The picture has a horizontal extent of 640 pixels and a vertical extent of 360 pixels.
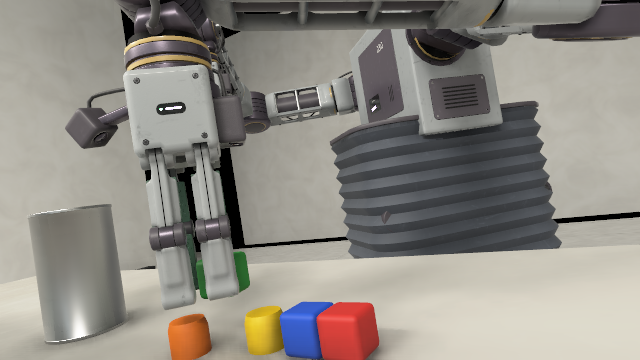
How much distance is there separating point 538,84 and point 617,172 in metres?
1.44

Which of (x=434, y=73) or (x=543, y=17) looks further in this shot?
(x=434, y=73)

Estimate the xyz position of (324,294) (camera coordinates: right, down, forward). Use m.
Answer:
(0.005, 0.120, 0.414)

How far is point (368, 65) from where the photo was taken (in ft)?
3.24

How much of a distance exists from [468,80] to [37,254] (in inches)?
30.04

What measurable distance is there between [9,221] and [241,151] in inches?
164.74

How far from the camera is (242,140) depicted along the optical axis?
1.001 ft

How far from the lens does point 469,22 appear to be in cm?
33.3

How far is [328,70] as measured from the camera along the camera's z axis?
6.84 meters

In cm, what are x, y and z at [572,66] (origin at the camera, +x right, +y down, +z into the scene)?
(319.7, -143.7, 501.5)

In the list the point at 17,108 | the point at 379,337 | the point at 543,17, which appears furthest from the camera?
the point at 17,108

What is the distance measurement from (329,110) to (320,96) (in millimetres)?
50

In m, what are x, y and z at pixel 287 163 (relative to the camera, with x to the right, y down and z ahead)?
(-0.608, -0.309, 7.415)

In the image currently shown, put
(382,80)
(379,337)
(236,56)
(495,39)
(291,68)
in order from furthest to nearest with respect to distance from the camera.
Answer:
(236,56) → (291,68) → (382,80) → (495,39) → (379,337)

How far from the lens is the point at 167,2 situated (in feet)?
0.93

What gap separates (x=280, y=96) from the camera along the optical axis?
740.5cm

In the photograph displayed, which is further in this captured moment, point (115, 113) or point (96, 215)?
point (96, 215)

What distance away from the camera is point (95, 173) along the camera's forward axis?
5.26m

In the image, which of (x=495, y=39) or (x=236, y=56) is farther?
(x=236, y=56)

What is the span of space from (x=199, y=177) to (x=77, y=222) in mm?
205

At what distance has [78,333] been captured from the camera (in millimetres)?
388

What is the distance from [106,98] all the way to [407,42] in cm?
578.9

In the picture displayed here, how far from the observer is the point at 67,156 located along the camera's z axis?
5000 mm
